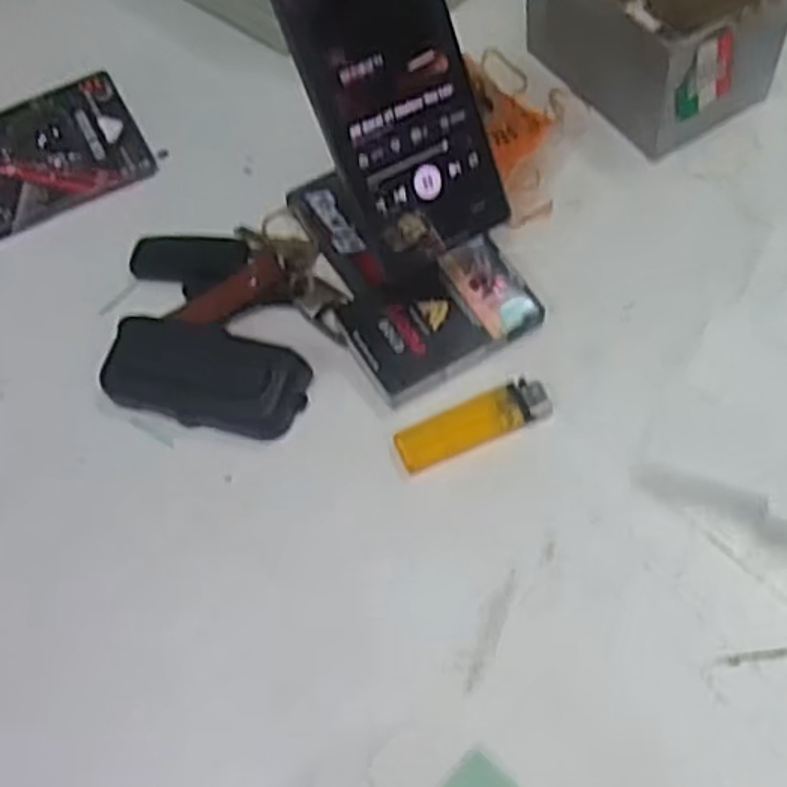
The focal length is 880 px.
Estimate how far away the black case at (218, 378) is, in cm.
46.3
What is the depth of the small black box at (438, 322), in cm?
46.8
